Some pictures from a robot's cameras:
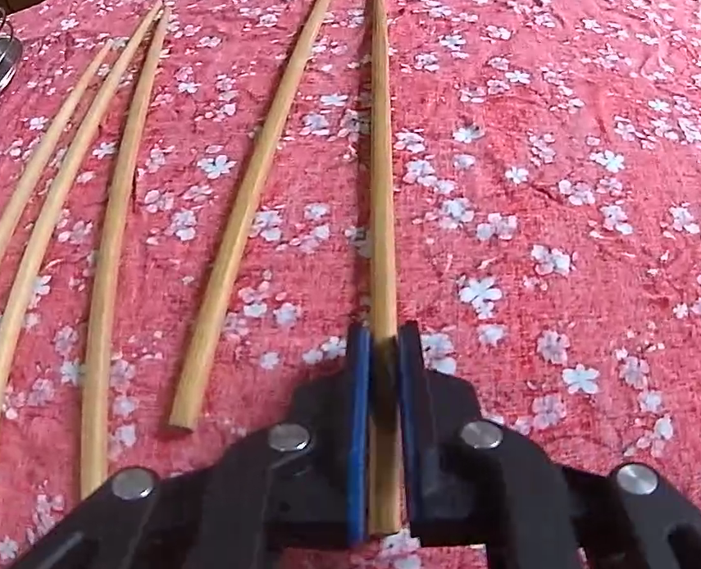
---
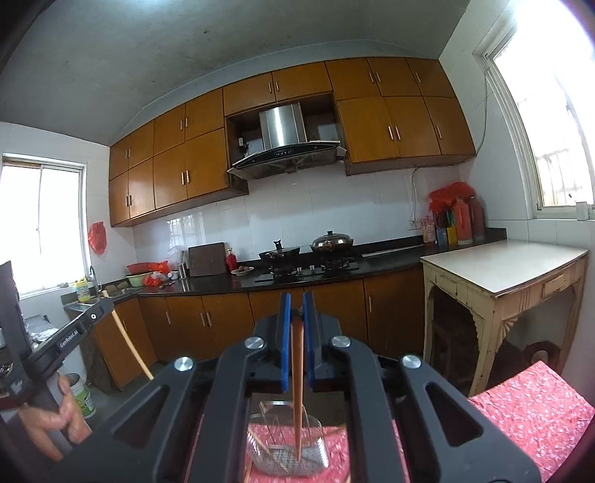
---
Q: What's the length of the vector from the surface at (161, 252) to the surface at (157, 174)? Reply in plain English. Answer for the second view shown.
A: My estimate is 0.881 meters.
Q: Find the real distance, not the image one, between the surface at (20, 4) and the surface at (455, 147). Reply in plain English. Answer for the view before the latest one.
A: Roughly 1.433 meters in a straight line.
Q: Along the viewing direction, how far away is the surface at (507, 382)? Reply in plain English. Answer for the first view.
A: That's 0.122 meters.
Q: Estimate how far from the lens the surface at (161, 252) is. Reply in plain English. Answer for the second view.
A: Depth: 2.175 meters.
